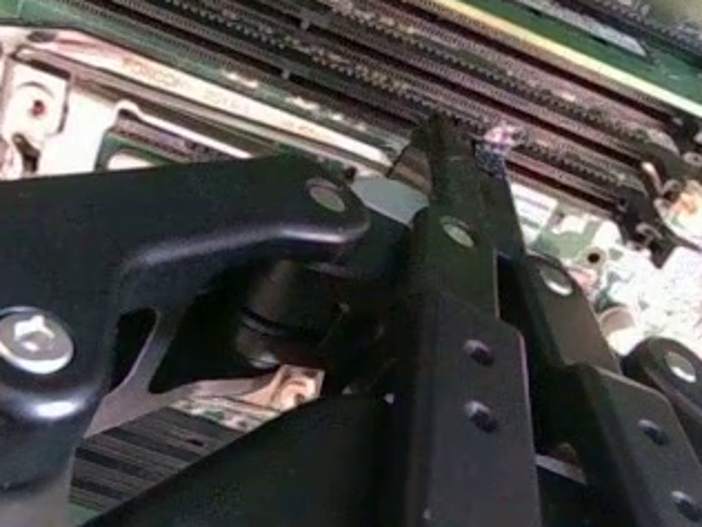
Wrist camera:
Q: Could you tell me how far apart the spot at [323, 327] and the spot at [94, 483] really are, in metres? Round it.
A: roughly 0.13 metres
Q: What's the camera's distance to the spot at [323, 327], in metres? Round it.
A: Depth: 0.11 metres.
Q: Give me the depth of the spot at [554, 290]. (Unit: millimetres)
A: The camera is 122 millimetres from the spot at [554, 290].
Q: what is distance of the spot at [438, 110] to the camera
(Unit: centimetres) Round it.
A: Approximately 16 centimetres.
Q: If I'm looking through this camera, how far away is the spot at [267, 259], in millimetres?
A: Estimated at 104 millimetres.
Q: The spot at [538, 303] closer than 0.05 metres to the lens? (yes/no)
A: no
